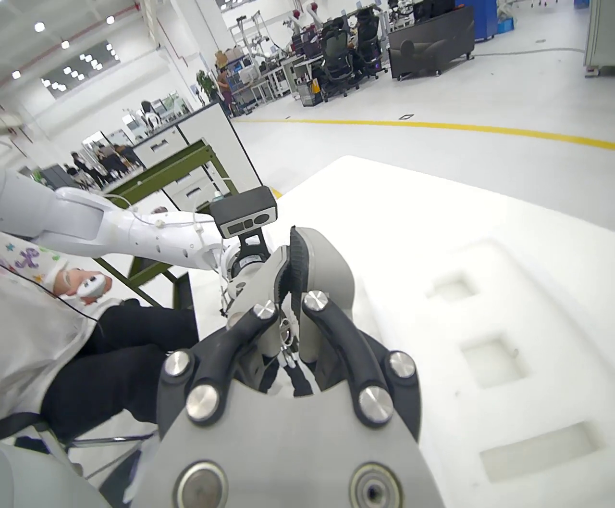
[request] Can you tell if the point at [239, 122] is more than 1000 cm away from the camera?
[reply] No
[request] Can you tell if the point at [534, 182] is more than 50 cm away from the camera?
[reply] Yes
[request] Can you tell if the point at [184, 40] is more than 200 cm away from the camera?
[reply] Yes
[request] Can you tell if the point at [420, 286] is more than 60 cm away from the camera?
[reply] No
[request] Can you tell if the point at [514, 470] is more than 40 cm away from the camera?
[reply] No
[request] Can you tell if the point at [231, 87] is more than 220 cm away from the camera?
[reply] Yes
